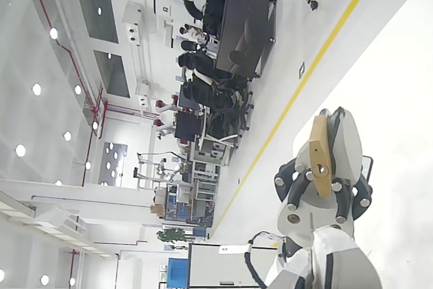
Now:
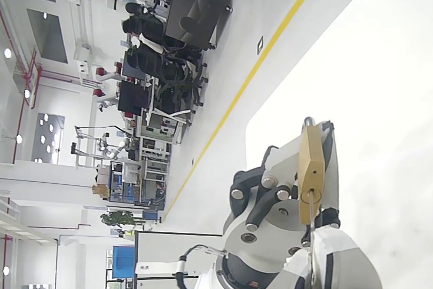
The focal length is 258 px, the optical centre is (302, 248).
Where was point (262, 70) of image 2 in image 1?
[303, 93]
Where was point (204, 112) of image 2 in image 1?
[250, 135]
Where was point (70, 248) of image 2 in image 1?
[129, 262]
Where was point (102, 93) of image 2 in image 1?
[161, 122]
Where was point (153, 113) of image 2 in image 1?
[205, 139]
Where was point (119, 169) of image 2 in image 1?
[174, 190]
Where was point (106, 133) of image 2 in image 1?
[163, 159]
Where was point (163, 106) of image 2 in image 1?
[213, 132]
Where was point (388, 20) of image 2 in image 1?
[426, 33]
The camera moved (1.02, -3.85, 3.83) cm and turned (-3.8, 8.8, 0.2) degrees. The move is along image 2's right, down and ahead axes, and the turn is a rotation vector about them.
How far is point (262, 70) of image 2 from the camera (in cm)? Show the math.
Same point in image 1: (303, 93)
Lens distortion: too large to triangulate
Estimated depth: about 222.8 cm
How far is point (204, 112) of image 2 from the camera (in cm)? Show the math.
Same point in image 1: (250, 135)
Lens distortion: too large to triangulate
Estimated depth: about 382.3 cm
